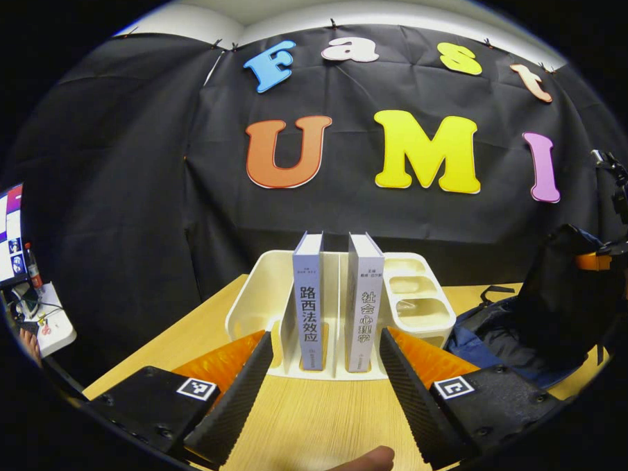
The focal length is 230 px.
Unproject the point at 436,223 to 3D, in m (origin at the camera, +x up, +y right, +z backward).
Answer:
(0.047, 0.372, -0.599)

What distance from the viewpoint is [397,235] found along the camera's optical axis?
0.625 m

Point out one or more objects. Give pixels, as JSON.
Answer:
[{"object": "light wooden tabletop", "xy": [313, 420]}, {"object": "lit monitor", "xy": [2, 233]}]

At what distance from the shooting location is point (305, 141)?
2.157ft

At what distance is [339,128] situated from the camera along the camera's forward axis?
0.635 metres

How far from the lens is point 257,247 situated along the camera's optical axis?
739 mm

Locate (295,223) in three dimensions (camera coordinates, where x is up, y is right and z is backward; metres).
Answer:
(0.043, -0.060, -0.698)

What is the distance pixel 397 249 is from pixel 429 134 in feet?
1.443

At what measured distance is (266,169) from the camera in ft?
2.254

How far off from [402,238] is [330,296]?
311 millimetres

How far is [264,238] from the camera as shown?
28.53 inches

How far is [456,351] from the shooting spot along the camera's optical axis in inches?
11.08

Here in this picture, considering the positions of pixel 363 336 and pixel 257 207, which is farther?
pixel 257 207

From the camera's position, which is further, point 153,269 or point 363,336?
point 153,269

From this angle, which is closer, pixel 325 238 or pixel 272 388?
pixel 272 388

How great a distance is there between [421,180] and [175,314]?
1.036 metres

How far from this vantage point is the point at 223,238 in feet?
2.523

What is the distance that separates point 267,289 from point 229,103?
2.573 feet
